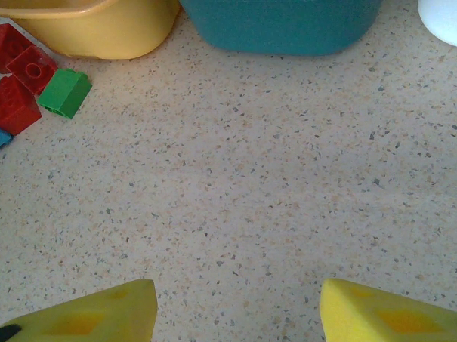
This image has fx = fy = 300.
[INFO] the orange bin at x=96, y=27 fingertip range (meters): 0.226
[INFO] the green brick distance from fingertips (meters): 0.251
